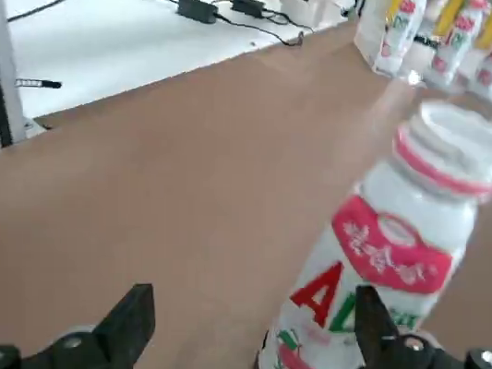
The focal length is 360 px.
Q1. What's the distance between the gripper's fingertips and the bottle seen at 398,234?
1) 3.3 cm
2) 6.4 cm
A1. 2

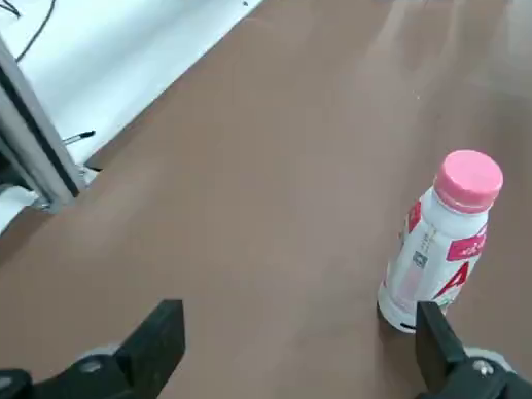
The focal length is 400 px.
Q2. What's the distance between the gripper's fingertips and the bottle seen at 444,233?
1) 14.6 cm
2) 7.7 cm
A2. 1

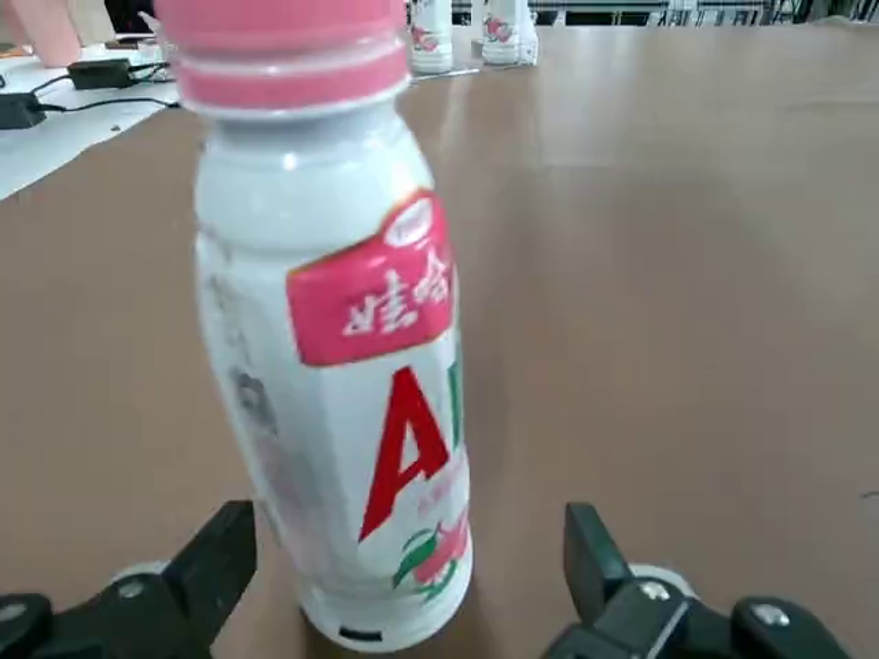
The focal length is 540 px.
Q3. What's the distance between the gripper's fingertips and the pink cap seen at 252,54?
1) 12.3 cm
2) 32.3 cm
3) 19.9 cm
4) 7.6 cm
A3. 1

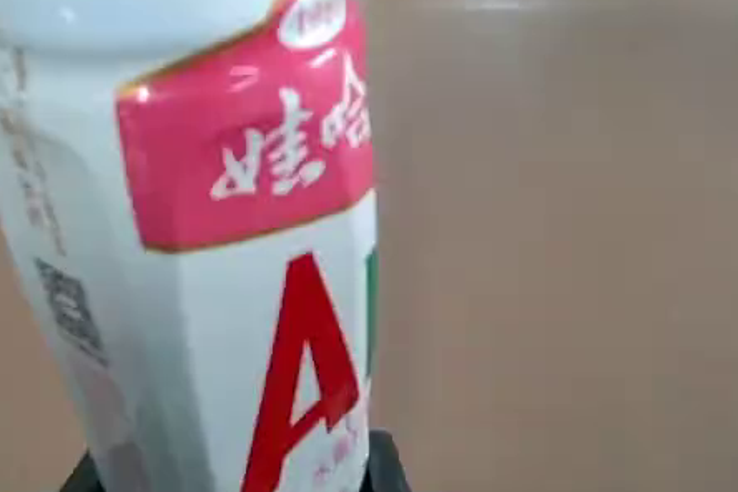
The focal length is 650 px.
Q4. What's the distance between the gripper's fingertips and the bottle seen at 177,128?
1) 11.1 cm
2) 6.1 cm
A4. 1

